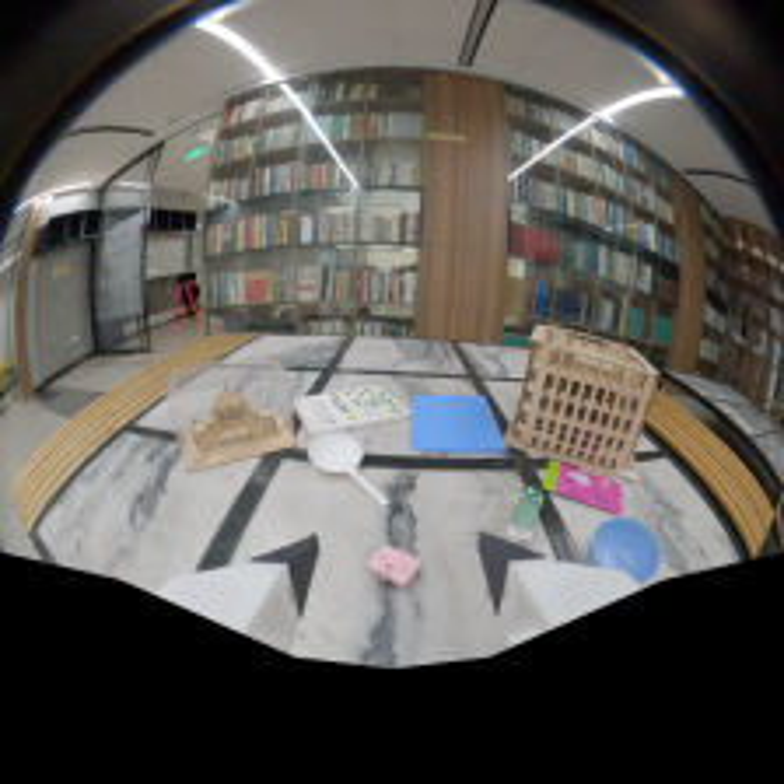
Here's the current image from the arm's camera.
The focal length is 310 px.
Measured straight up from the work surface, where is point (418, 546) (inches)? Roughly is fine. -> 0 inches
